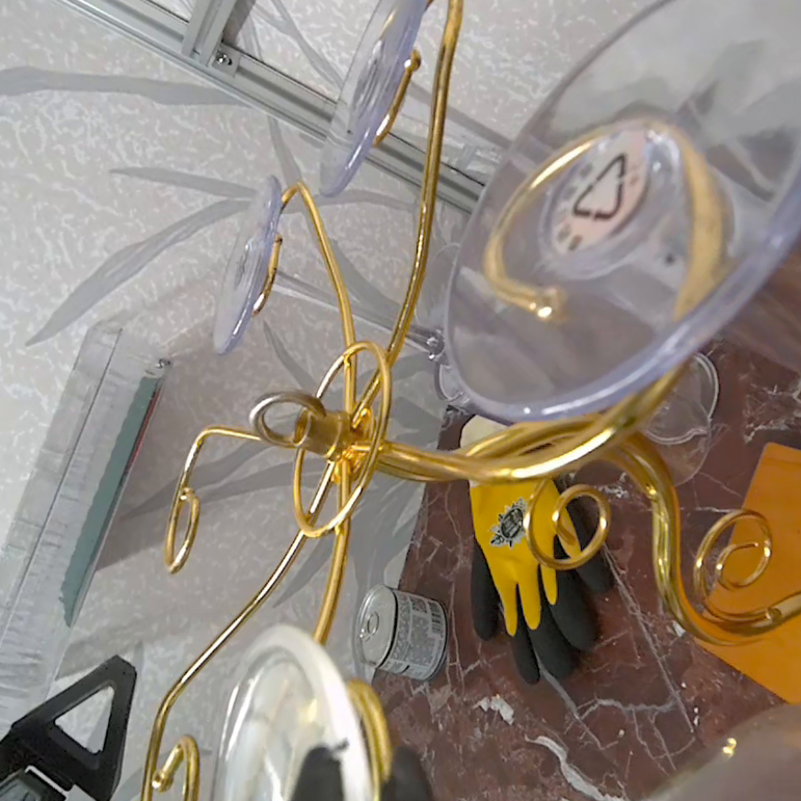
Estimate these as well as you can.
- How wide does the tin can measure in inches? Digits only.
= 3.6
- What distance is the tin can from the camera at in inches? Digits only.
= 25.9
